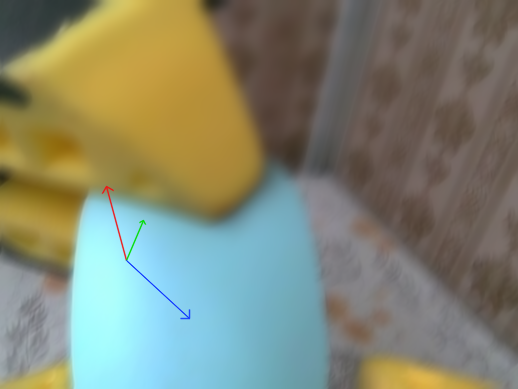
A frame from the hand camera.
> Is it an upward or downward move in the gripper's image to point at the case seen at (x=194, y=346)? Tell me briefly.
Up, in the image.
